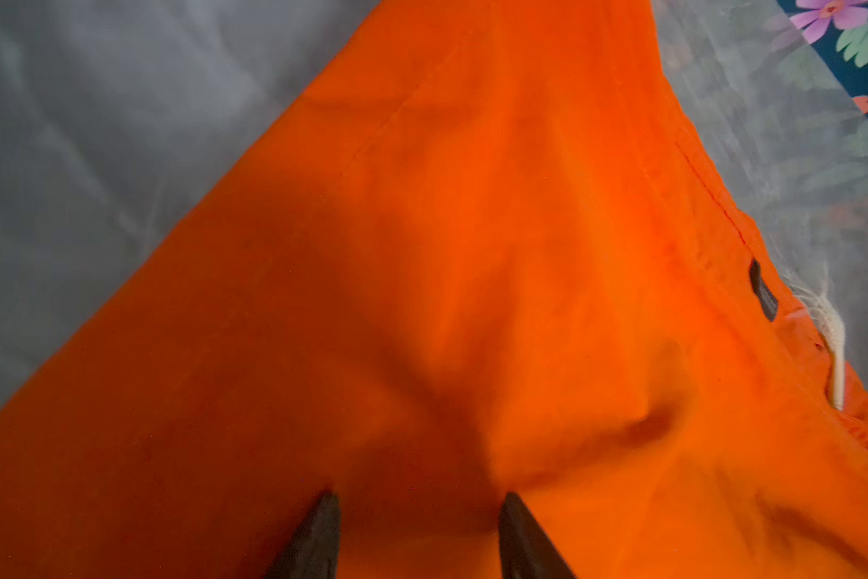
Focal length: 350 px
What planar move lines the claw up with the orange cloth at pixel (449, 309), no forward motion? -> It needs 0.9 centimeters right and 4.2 centimeters up.
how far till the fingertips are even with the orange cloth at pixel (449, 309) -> 3.0 centimeters or so.
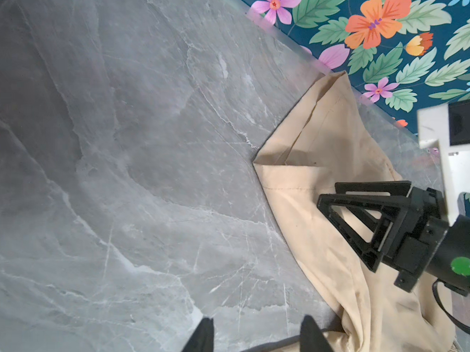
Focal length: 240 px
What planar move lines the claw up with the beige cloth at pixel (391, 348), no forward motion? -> It needs 19.0 centimeters right and 24.2 centimeters down.
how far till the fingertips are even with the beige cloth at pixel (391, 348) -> 14.3 centimeters or so.
